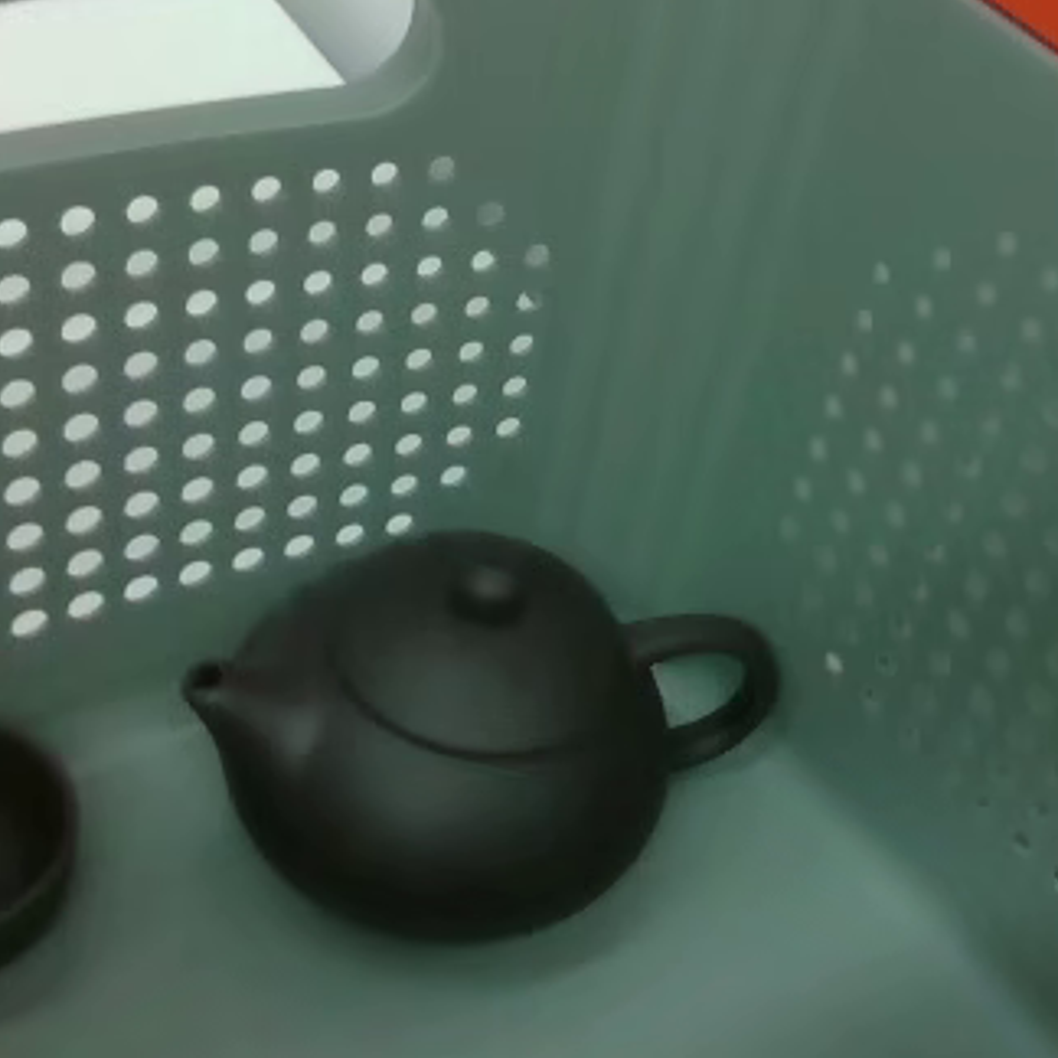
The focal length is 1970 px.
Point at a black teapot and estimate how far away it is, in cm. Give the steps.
Pixel: (448, 739)
Opposite edges: (373, 555), (612, 881)
Apparent size = sqrt((612 - 373)^2 + (881 - 555)^2) = 404 px
Physical size ≈ 7.3 cm
Distance = focal length * physical size / apparent size = 1970 * 7.3 / 404 = 35.6 cm
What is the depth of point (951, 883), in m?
0.382
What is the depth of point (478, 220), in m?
0.338
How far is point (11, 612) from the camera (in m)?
0.334
